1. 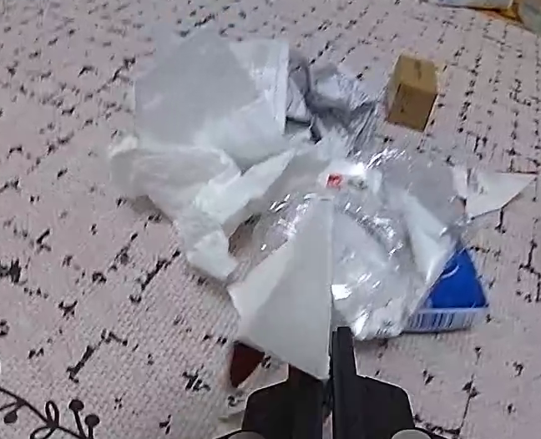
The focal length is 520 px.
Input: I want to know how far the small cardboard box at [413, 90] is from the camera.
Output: 12.1 inches
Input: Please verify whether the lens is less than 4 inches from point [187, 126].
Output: Nope
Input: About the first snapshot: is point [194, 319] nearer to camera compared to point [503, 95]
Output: Yep
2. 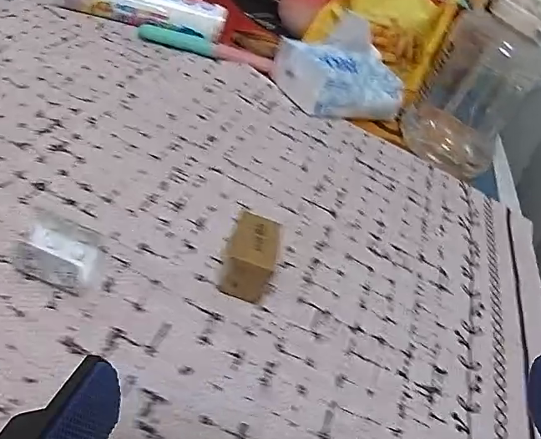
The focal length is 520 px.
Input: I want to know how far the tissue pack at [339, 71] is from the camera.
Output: 20.5 inches
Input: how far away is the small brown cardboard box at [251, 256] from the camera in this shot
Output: 11.6 inches
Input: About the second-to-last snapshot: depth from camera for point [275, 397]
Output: 3.9 inches
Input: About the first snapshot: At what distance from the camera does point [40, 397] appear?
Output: 6.7 inches
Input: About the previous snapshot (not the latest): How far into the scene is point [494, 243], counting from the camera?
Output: 10.1 inches
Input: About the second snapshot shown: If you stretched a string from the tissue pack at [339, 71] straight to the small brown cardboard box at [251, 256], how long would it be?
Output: 11.7 inches
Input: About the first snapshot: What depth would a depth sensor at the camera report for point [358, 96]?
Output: 10.1 inches
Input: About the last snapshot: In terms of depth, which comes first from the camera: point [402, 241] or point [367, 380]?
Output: Point [367, 380]
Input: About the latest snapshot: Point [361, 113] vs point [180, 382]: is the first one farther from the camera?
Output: Yep
